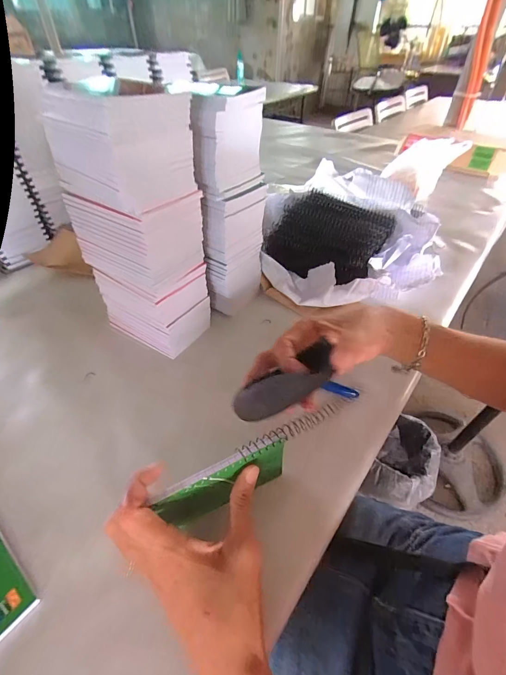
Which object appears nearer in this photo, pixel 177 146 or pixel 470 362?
pixel 177 146

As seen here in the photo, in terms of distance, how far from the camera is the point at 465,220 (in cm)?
70.2

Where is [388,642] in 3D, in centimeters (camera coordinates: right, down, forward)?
(13.7, 30.9, 32.0)

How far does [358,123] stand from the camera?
5.284 ft

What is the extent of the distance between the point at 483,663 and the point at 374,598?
0.180m

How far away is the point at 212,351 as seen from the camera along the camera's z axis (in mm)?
436

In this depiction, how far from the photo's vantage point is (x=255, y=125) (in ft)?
1.184

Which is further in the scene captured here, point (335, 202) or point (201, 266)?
point (335, 202)

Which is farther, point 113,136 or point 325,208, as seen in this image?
point 325,208

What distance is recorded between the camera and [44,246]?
582 millimetres

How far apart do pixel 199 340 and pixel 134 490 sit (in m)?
0.248

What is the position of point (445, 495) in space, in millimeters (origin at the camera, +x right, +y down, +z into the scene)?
(627, 514, 1031)

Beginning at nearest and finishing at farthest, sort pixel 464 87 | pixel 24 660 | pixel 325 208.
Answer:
pixel 24 660, pixel 325 208, pixel 464 87

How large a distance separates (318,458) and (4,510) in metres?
0.299

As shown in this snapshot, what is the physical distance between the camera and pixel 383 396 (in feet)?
1.250

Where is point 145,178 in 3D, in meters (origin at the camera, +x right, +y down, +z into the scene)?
(-0.098, -0.145, 0.288)

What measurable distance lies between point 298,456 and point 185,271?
9.68 inches

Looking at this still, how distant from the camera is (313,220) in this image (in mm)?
499

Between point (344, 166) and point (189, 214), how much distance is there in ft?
2.690

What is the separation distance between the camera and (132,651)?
0.219 m

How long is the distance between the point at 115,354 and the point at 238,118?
12.45 inches

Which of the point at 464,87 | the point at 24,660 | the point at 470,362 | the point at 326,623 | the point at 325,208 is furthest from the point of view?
the point at 464,87

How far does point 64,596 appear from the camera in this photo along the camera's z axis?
9.64 inches
